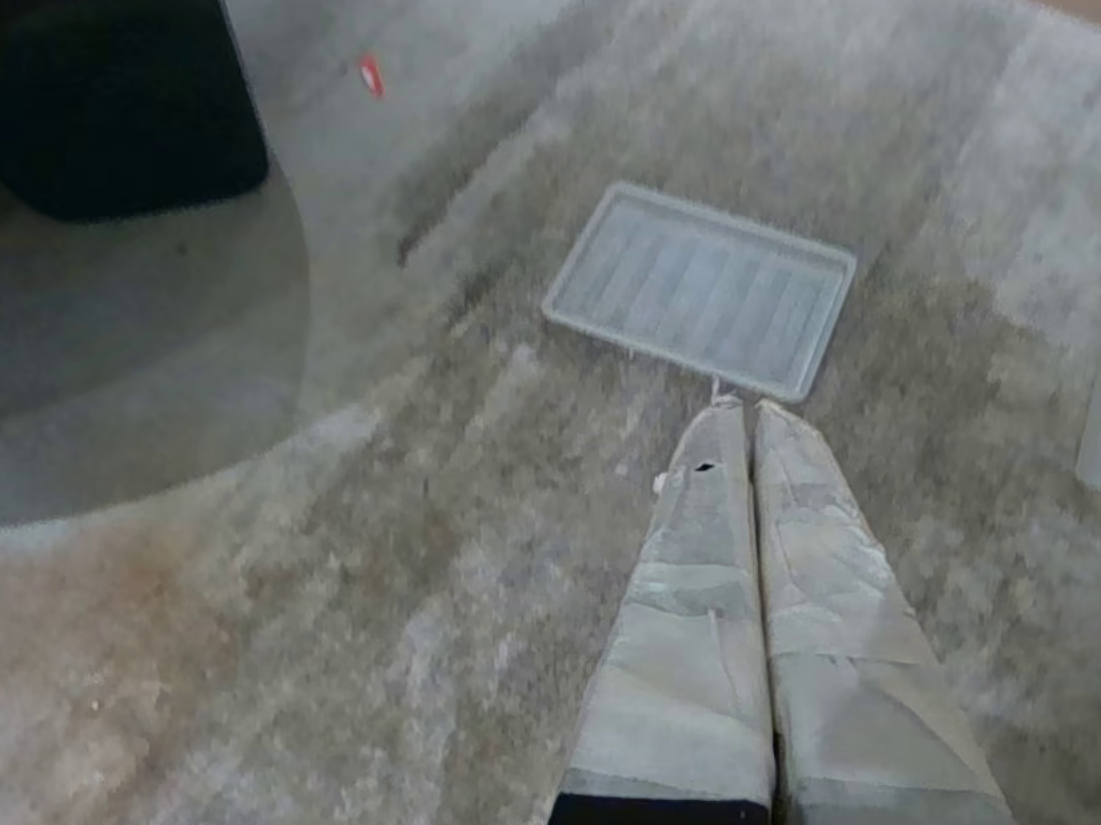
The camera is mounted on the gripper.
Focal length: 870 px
Q: Depth of the lid from the viewer?
A: 0.858 m
Q: How long do you think the lid is?
A: 0.273 m
